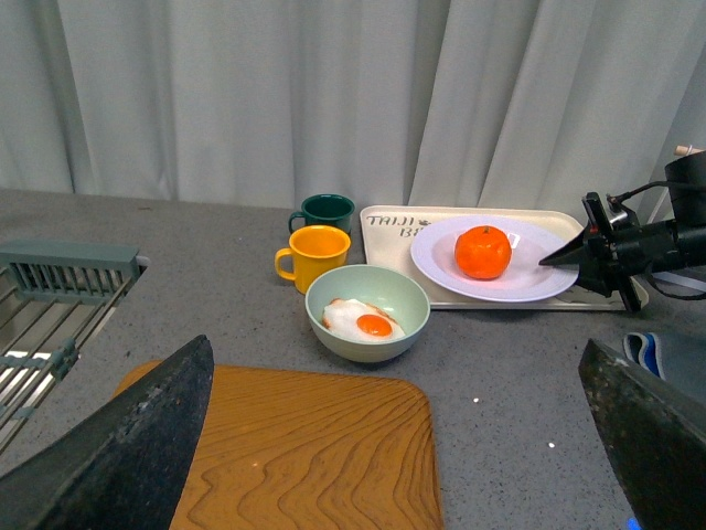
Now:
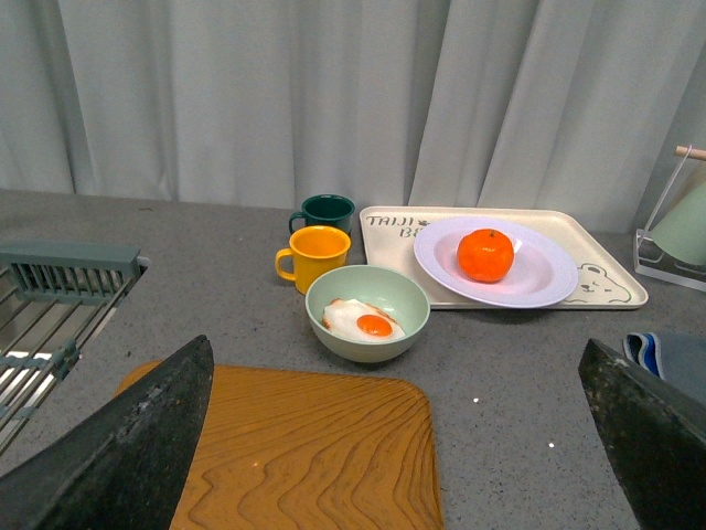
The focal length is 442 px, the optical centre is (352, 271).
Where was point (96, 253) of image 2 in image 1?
[95, 253]
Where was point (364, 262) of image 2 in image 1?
[364, 261]
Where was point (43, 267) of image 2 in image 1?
[42, 267]
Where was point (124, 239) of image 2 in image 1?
[123, 238]
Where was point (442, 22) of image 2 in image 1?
[443, 21]
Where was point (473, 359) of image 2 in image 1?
[473, 359]
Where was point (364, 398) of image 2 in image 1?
[364, 398]
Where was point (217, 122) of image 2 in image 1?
[217, 121]
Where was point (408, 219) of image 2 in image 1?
[409, 218]
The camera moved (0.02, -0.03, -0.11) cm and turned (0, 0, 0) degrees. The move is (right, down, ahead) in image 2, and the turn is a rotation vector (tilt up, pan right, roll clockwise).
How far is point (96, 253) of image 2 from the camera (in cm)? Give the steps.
Match in image 1: (95, 253)
Lens distortion: small
Without the rotation = (95, 253) rotated by (0, 0, 0) degrees = (95, 253)
Disparity in x = 95 - 96 = -1 px, too small to triangulate
Estimated depth ~ 61.7 cm
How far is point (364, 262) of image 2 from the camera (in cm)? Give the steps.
Match in image 1: (364, 261)
Lens distortion: small
Without the rotation = (364, 261) rotated by (0, 0, 0) degrees = (364, 261)
Disparity in y = 261 - 262 = -1 px, too small to triangulate
Estimated depth ~ 64.4 cm
